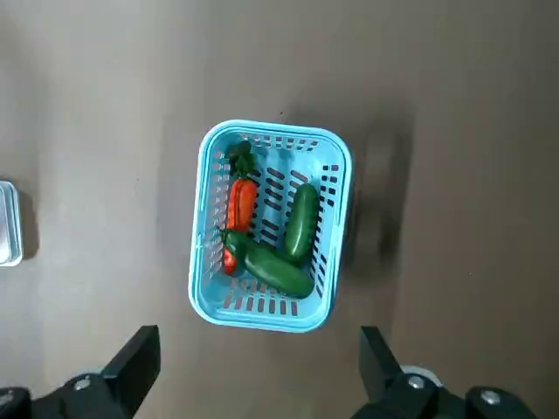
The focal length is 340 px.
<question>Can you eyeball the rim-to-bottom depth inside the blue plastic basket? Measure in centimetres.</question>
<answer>approximately 15.9 cm</answer>
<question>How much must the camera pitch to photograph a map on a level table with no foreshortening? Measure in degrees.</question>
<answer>approximately 7 deg</answer>
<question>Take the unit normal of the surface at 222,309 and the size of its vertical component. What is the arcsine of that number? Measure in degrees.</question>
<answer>approximately 6 deg</answer>
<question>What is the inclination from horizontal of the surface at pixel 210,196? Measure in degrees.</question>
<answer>approximately 84 deg</answer>
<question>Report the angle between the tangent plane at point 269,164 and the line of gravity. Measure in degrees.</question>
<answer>approximately 87 deg</answer>
